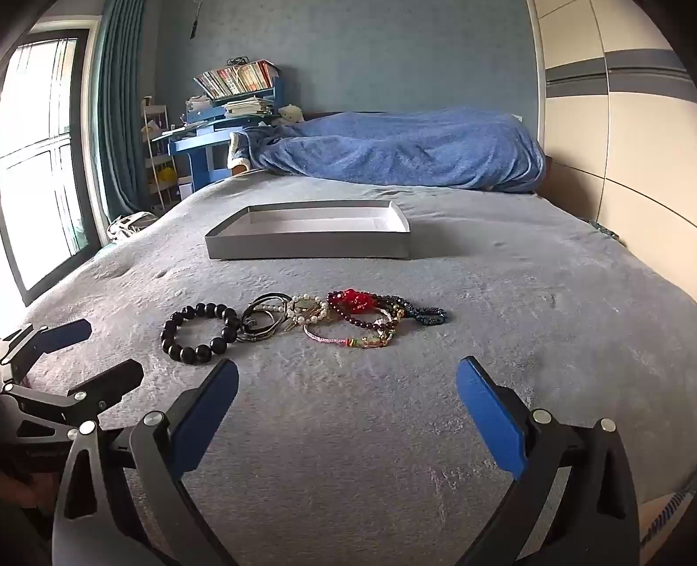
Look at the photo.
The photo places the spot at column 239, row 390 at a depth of 17.1 centimetres.
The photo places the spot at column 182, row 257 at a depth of 38.9 centimetres.
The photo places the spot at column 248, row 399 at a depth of 16.5 centimetres.
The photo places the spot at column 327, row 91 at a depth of 155.2 centimetres.
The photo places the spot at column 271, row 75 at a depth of 139.0 centimetres.
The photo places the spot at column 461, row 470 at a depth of 11.6 centimetres.
